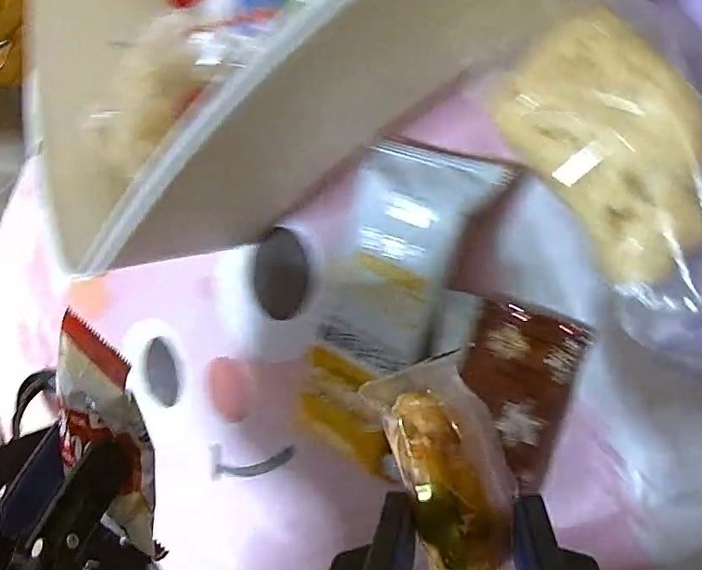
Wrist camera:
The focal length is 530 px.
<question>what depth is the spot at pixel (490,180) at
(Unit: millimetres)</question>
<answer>about 160 millimetres</answer>
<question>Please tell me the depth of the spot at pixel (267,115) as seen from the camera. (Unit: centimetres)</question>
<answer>about 14.4 centimetres</answer>
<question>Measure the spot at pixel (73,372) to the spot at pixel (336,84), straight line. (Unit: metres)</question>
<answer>about 0.140 metres</answer>
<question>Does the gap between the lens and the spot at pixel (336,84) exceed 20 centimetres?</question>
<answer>no</answer>
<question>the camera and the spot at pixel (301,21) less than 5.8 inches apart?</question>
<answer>yes</answer>
